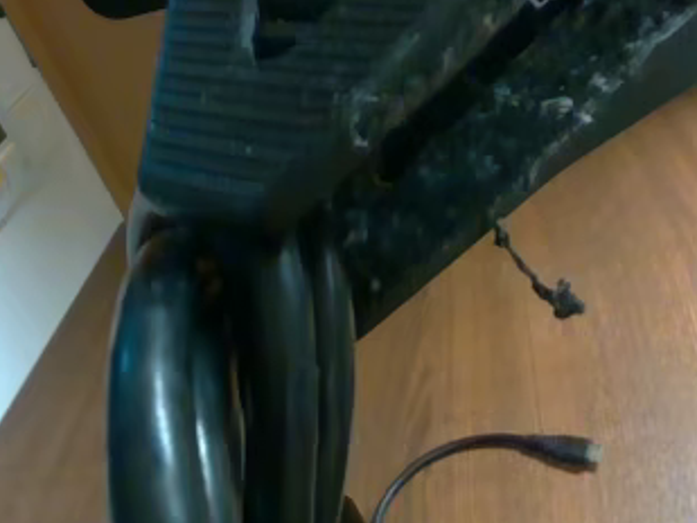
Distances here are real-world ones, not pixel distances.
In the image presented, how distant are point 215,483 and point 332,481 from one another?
0.053 feet

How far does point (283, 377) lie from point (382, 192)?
0.92 inches

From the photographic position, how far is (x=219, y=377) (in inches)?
2.60

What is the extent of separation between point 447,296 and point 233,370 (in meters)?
0.561

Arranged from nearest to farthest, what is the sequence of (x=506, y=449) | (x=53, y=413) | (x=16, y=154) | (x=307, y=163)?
(x=307, y=163) < (x=506, y=449) < (x=53, y=413) < (x=16, y=154)

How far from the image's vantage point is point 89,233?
0.891m

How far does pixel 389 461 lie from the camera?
0.499 m

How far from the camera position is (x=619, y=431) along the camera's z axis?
18.18 inches

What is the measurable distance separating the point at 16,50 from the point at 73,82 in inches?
2.97

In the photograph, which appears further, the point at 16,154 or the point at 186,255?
the point at 16,154

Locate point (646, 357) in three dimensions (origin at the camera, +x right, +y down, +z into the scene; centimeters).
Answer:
(19.8, 6.4, 50.3)

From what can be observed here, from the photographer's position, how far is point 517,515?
43.6cm

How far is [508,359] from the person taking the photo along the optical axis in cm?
54.2

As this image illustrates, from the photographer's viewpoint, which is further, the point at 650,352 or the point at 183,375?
the point at 650,352

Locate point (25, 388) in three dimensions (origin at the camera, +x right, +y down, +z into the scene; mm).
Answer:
(-328, 129, 719)

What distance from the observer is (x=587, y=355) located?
1.711 feet

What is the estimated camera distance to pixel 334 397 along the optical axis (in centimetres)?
7.3

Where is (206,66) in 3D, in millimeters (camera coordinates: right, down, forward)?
(-12, -16, 61)

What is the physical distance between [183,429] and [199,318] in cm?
1.0

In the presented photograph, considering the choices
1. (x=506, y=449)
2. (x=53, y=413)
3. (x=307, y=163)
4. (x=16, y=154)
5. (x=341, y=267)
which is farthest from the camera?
(x=16, y=154)

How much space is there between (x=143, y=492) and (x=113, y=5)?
12.8 cm

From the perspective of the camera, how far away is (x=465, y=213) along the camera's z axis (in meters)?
0.078

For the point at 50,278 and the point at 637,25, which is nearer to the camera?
the point at 637,25
